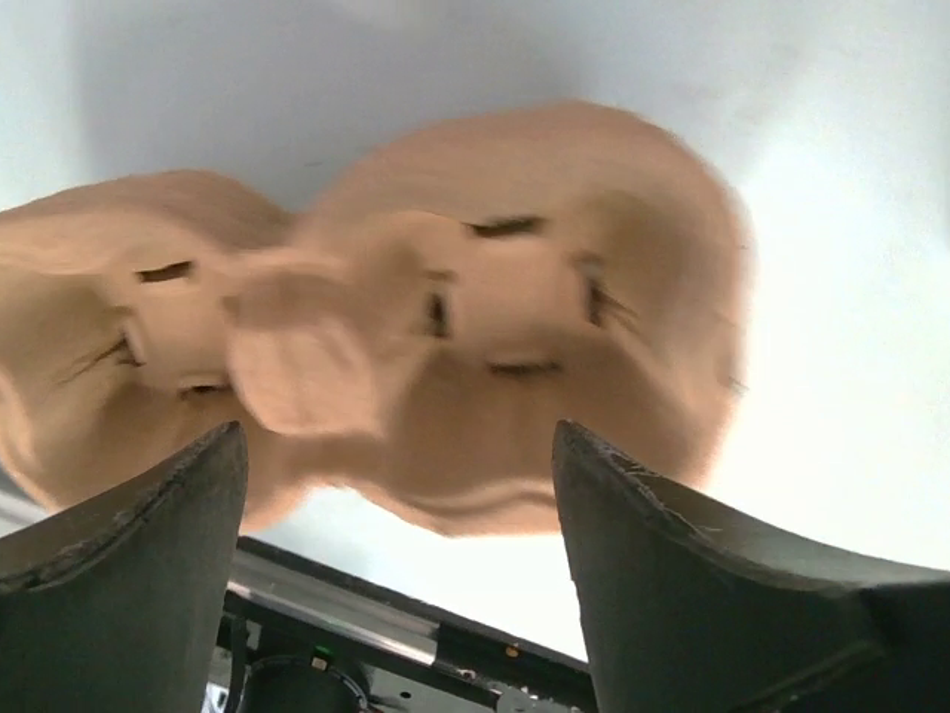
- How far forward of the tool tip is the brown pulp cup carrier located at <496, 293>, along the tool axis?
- Something like 53 millimeters.
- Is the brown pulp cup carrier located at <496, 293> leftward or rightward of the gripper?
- Should be right.
